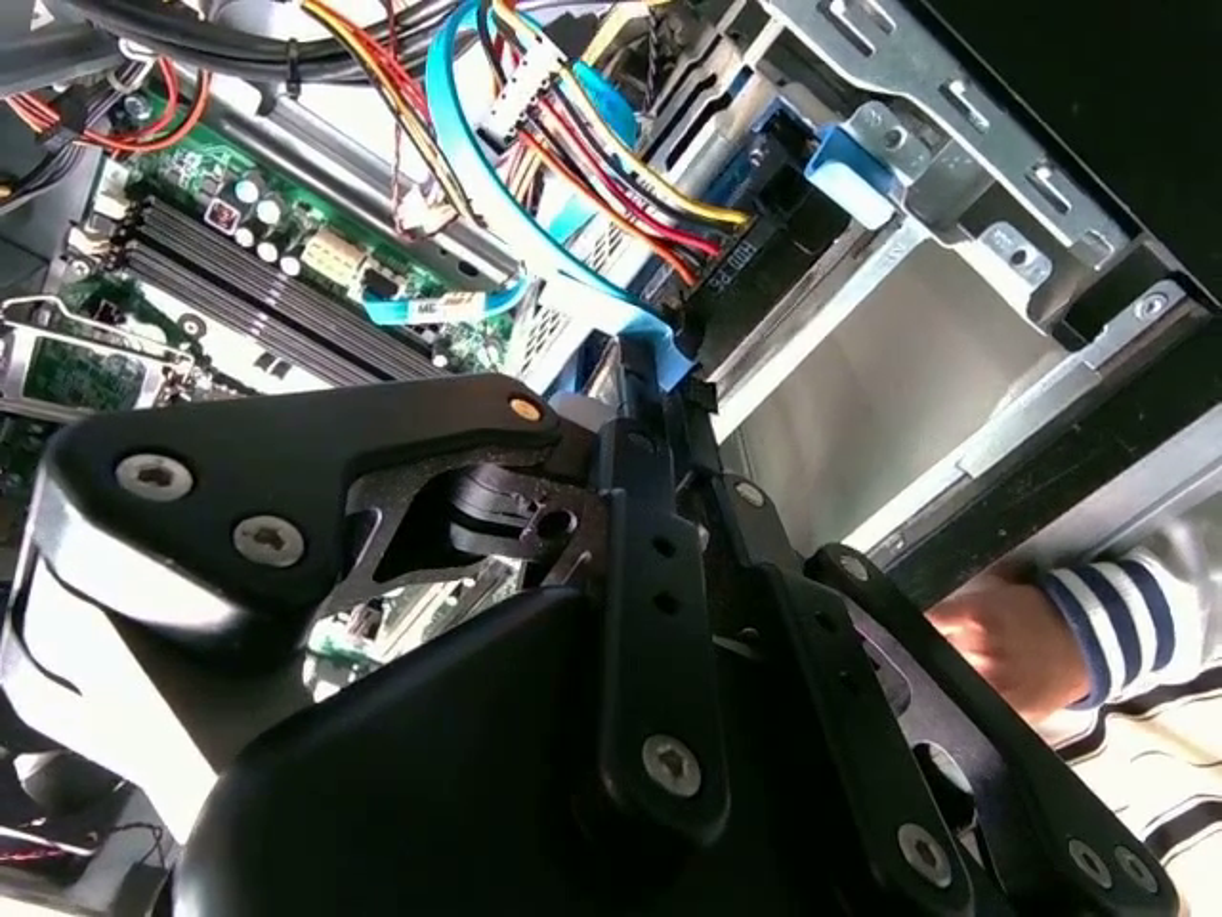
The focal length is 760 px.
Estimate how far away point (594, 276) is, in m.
0.148
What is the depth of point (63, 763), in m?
0.303
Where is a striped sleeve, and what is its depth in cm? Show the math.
Location: (1135, 616)
Opposite edges: (1116, 562), (1152, 689)
Span in pixels = sqrt((1152 - 1116)^2 + (689 - 562)^2) = 132 px
Real span: about 6.8 cm
Depth = focal length * real span / span in pixels = 760 * 6.8 / 132 = 39.2 cm
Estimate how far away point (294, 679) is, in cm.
7.1
